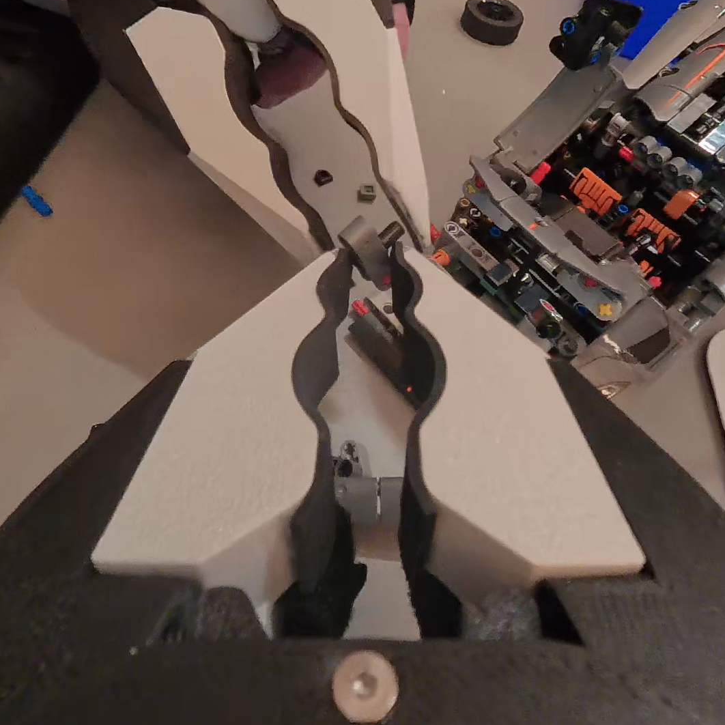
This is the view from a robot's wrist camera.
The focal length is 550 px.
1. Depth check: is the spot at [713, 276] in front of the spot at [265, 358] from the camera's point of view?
No.
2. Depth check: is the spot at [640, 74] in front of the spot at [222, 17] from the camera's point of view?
No.
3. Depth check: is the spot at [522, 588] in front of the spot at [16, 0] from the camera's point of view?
Yes.
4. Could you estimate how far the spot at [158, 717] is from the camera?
5.1 cm.
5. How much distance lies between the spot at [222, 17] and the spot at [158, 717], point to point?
19.6 cm.
